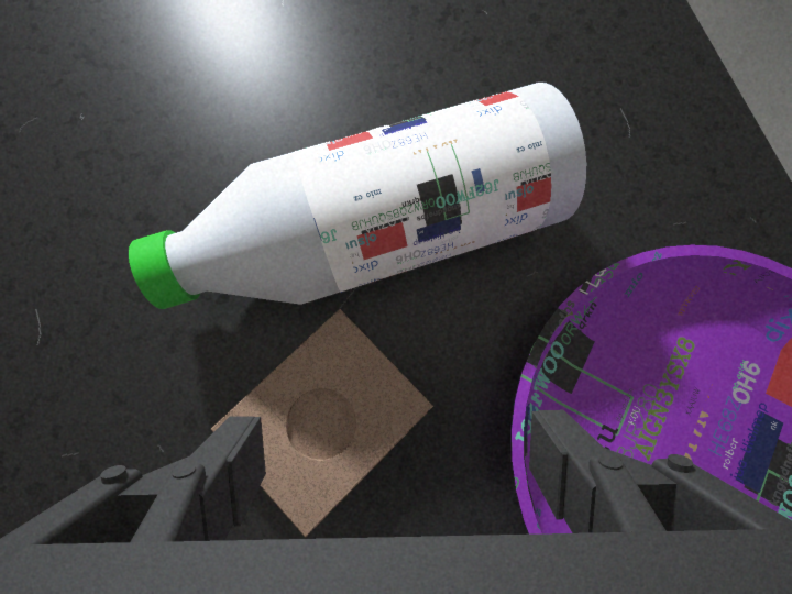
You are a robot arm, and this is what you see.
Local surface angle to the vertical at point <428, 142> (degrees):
78
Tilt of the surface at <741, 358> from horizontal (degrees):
0
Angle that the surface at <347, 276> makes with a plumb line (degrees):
19
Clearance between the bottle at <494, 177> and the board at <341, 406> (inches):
0.3
